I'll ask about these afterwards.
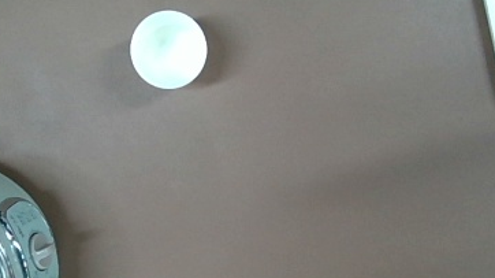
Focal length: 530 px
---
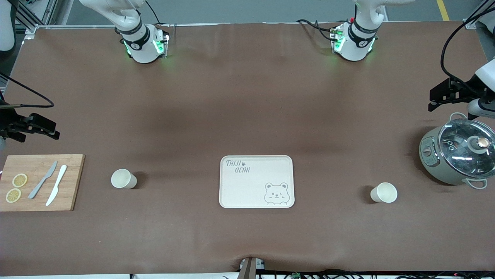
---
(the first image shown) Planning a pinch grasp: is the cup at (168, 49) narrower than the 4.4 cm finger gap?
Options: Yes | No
No
